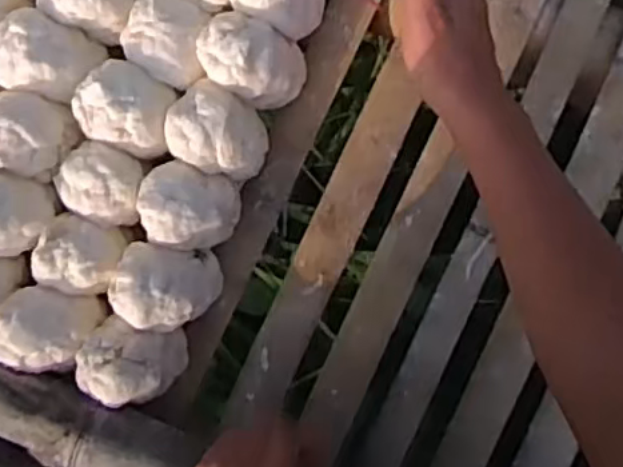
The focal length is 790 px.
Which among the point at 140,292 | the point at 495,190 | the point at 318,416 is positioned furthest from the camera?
the point at 318,416

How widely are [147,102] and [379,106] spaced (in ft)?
0.661

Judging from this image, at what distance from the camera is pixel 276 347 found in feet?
2.219

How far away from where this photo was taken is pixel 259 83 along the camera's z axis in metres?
0.617

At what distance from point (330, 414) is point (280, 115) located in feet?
0.833

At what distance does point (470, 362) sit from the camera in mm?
688

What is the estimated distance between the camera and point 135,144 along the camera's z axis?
2.025 feet

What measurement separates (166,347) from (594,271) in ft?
1.040

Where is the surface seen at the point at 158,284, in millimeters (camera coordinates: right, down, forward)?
(-117, 39, 597)

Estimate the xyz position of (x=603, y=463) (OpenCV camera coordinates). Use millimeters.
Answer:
(160, 127, 475)

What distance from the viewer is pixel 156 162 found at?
636 mm

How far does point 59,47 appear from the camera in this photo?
1.986 feet

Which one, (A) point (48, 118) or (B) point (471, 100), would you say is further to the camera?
(A) point (48, 118)

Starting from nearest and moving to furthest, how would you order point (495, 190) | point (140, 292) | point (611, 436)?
point (611, 436) → point (495, 190) → point (140, 292)

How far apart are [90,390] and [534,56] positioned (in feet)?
1.511

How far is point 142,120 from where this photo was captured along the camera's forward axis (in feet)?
1.994

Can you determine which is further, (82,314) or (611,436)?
(82,314)

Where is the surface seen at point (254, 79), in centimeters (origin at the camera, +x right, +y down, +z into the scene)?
(-4.5, -12.0, 61.3)

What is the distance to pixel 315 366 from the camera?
67.6cm

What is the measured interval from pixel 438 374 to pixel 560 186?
0.760ft

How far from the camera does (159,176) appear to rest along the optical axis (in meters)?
0.621

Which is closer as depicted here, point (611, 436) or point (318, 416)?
point (611, 436)

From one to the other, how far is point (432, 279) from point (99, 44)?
0.344 m
